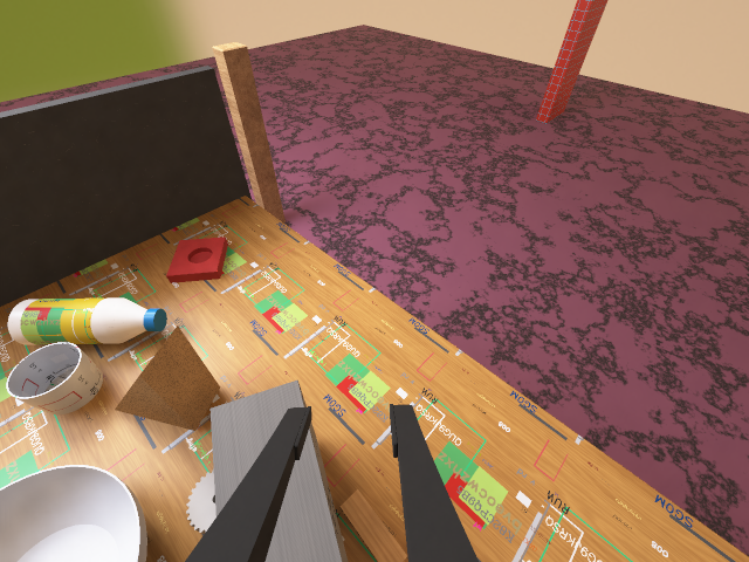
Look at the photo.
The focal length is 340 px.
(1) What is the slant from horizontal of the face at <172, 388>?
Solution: roughly 90°
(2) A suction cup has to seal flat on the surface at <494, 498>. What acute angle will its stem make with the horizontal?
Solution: roughly 90°
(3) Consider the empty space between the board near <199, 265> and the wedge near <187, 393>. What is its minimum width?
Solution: roughly 151 mm
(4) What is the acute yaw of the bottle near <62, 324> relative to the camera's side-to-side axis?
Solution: roughly 2°
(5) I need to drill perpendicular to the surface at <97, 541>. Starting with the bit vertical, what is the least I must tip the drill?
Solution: roughly 0°
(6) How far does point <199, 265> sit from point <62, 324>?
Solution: roughly 179 mm
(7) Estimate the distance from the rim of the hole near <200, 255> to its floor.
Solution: roughly 9 mm
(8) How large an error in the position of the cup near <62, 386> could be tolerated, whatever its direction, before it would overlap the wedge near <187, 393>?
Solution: roughly 34 mm
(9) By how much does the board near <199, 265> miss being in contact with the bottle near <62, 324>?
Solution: roughly 67 mm
